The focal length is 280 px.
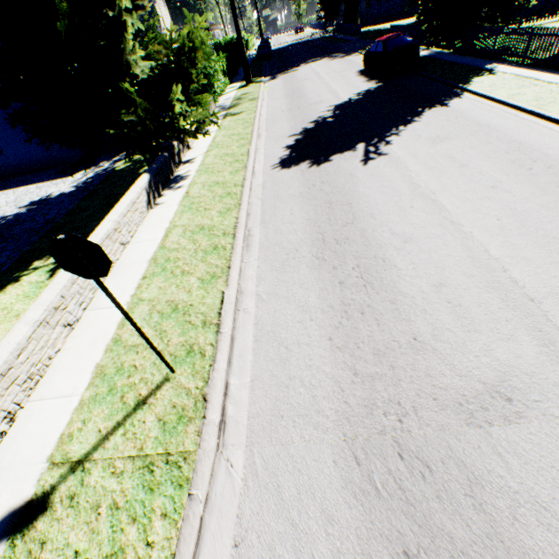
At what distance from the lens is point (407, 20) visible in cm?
4273

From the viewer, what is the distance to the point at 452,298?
167 inches

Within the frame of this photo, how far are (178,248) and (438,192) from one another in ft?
19.9

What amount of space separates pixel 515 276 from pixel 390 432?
3177 mm

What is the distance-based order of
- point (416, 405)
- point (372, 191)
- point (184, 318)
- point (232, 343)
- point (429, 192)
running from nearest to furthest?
point (416, 405)
point (232, 343)
point (184, 318)
point (429, 192)
point (372, 191)

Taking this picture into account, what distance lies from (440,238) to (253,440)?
4673 millimetres

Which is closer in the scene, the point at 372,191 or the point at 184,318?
the point at 184,318

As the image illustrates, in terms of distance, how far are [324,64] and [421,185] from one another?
81.0 ft

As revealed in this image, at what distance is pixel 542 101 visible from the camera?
29.7 feet

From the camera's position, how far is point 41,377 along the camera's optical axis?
14.5 ft

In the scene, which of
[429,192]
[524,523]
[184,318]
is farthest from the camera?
[429,192]

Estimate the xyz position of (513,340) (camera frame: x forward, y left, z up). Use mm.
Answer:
(3598, -2964, -772)

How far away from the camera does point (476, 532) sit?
241 centimetres

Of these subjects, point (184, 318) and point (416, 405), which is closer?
point (416, 405)

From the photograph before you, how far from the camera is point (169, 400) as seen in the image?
375 cm

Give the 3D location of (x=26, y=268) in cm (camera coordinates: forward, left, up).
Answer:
(744, 664, 29)

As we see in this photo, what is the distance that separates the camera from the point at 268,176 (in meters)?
9.01

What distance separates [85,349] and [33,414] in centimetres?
108

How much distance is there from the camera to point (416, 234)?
216 inches

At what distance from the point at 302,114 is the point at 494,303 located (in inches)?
509

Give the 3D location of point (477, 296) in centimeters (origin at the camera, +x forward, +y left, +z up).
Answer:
(418, -292, -26)

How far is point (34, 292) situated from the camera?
6508mm

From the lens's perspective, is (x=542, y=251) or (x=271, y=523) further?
(x=542, y=251)
